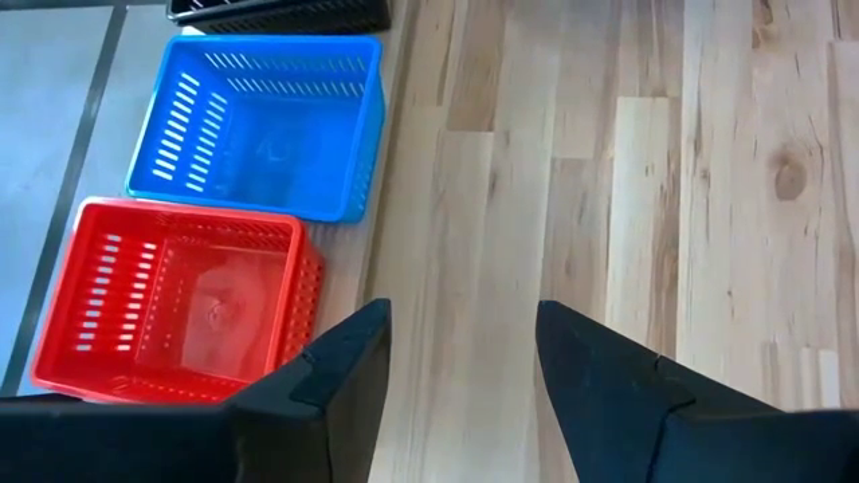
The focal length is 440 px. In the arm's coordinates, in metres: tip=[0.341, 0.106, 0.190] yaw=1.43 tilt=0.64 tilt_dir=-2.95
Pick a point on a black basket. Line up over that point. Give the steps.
Black basket: pixel (212, 22)
Spot straight below the gripper: (517, 343)
Gap right in the image ≈ -0.215 m
Gap up in the image ≈ 0.241 m
Image right, in the arm's axes = (cos(yaw), sin(yaw)) = (cos(1.43), sin(1.43)) = (0.140, 0.990)
Image up, in the arm's axes = (-sin(yaw), cos(yaw)) = (-0.990, 0.140)
Move = gap right * image right + gap up * image up = -0.215 * (0.140, 0.990) + 0.241 * (-0.990, 0.140) = (-0.269, -0.179) m
New position = tip + move = (0.341, 0.106) + (-0.269, -0.179) = (0.072, -0.073) m
Distance to move = sqrt((-0.269)^2 + (-0.179)^2) = 0.323 m
Lined up before moving (within 0.02 m)? 0.323 >= 0.02, so no
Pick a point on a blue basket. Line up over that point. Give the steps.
Blue basket: pixel (261, 134)
Spot straight below the gripper: (517, 343)
Gap right in the image ≈ -0.184 m
Gap up in the image ≈ 0.158 m
Image right, in the arm's axes = (cos(yaw), sin(yaw)) = (cos(1.43), sin(1.43)) = (0.140, 0.990)
Image up, in the arm's axes = (-sin(yaw), cos(yaw)) = (-0.990, 0.140)
Move = gap right * image right + gap up * image up = -0.184 * (0.140, 0.990) + 0.158 * (-0.990, 0.140) = (-0.182, -0.160) m
New position = tip + move = (0.341, 0.106) + (-0.182, -0.160) = (0.159, -0.054) m
Distance to move = sqrt((-0.182)^2 + (-0.160)^2) = 0.242 m
Lined up before moving (within 0.02 m)? 0.242 >= 0.02, so no
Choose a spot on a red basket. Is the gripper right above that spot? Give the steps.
Red basket: pixel (183, 313)
Spot straight below the gripper: (517, 343)
Gap right in the image ≈ -0.232 m
Gap up in the image ≈ 0.022 m
Image right, in the arm's axes = (cos(yaw), sin(yaw)) = (cos(1.43), sin(1.43)) = (0.140, 0.990)
Image up, in the arm's axes = (-sin(yaw), cos(yaw)) = (-0.990, 0.140)
Move = gap right * image right + gap up * image up = -0.232 * (0.140, 0.990) + 0.022 * (-0.990, 0.140) = (-0.054, -0.227) m
New position = tip + move = (0.341, 0.106) + (-0.054, -0.227) = (0.287, -0.121) m
Distance to move = sqrt((-0.054)^2 + (-0.227)^2) = 0.233 m
Lined up (within 0.02 m)? 0.233 >= 0.02, so no
